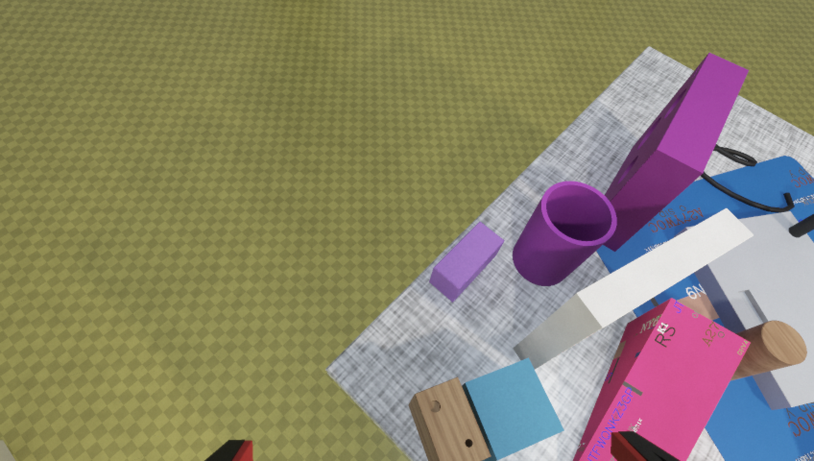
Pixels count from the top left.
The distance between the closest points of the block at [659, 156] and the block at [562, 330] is 3.9 cm.
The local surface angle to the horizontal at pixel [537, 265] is 88°.
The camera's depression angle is 60°.
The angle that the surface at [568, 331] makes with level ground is 90°.
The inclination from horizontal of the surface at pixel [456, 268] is 0°.
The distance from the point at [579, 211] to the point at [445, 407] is 25.0 cm.
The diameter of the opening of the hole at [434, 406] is 0.9 cm.
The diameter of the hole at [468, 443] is 0.6 cm.
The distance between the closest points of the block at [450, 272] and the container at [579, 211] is 1.9 cm.
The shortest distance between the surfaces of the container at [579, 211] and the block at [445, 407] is 15.5 cm.
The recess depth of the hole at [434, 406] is 0.4 cm.
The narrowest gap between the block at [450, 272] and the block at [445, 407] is 9.2 cm.
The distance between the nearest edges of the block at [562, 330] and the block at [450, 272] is 7.8 cm.
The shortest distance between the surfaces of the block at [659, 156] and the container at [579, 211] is 3.4 cm.
